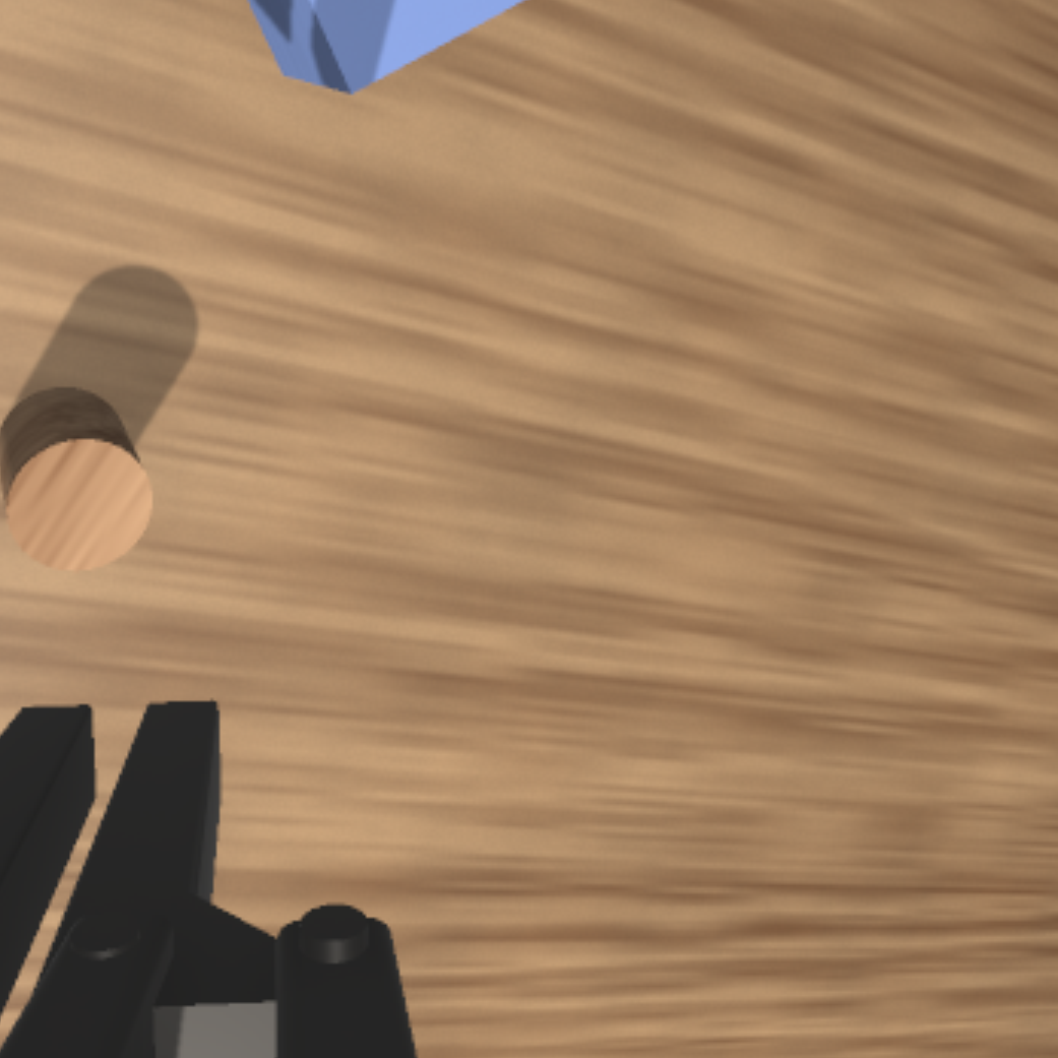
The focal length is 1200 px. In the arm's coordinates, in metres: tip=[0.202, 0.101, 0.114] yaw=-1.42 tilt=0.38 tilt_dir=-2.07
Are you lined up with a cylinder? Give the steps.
Cylinder: at (71, 480)
Going straight down, the gripper lands at: (49, 486)
Error right in the image ≈ 0.003 m
Error up in the image ≈ 0.001 m
Image right, in the arm's axes = (cos(yaw), sin(yaw)) = (cos(-1.42), sin(-1.42)) = (0.150, -0.989)
Image up, in the arm's axes = (-sin(yaw), cos(yaw)) = (0.989, 0.150)
Move = error right * image right + error up * image up = 0.003 * (0.150, -0.989) + 0.001 * (0.989, 0.150) = (0.001, -0.003) m
Target = tip + move = (0.202, 0.101) + (0.001, -0.003) = (0.203, 0.098) m
Distance to move = sqrt(0.001^2 + (-0.003)^2) = 0.003 m
Lined up (within 0.02 m)? 0.003 < 0.02, so yes
